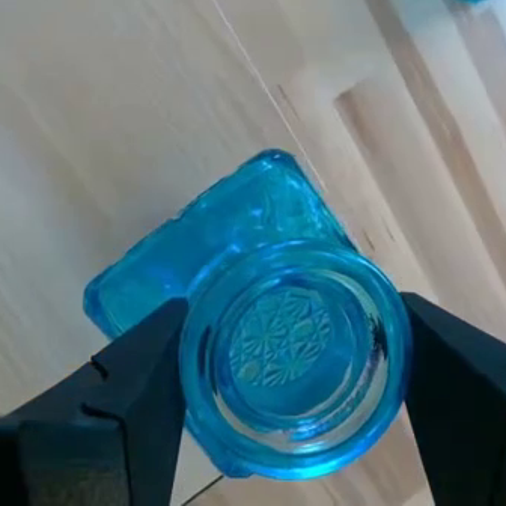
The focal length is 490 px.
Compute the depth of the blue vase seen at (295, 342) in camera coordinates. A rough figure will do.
10 centimetres
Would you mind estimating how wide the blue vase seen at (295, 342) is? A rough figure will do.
4 centimetres
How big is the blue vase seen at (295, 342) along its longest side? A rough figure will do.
6 centimetres
